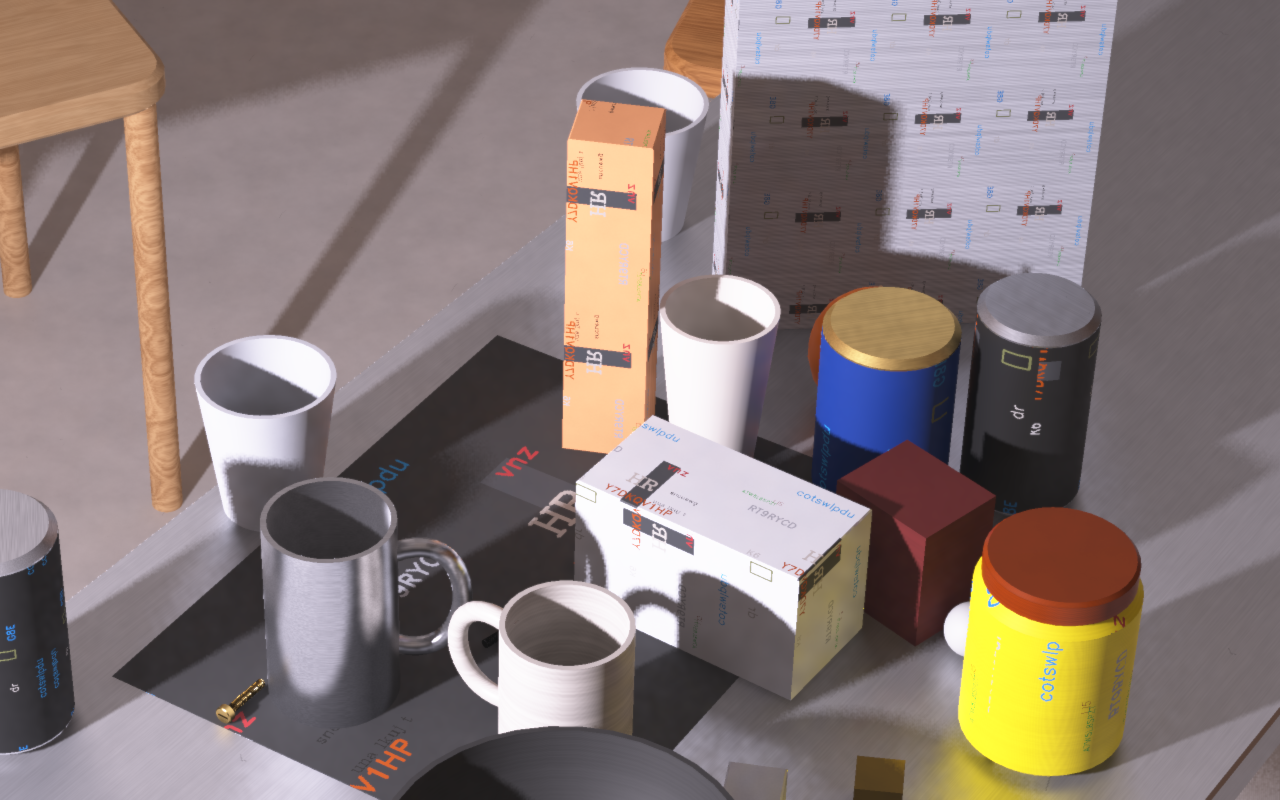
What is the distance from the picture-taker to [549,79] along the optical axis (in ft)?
12.37

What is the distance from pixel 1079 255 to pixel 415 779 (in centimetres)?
59.8

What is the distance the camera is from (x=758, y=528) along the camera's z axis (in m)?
1.74

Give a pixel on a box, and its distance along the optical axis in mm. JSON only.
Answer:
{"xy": [724, 554], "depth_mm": 1725}

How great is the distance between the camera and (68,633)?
1779 mm

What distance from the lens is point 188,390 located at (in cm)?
330.2

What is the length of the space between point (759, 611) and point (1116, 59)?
67.5cm

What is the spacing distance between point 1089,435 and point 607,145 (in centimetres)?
34.3

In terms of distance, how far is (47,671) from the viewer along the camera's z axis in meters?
1.68

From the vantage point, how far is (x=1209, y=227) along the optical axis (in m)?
2.11

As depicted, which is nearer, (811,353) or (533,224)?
(811,353)

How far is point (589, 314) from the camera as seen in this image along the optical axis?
6.090 feet

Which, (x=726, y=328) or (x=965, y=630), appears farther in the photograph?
(x=726, y=328)

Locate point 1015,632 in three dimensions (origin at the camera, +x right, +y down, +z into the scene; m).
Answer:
(0.180, 0.112, 1.659)

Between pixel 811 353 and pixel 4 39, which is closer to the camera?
pixel 811 353

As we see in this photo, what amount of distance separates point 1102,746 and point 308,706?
1.294 ft

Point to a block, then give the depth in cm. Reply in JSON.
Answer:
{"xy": [918, 537], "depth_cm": 175.0}

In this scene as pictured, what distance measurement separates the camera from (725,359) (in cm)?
183.9

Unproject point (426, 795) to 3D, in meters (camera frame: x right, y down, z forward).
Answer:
(-0.099, 0.184, 1.605)
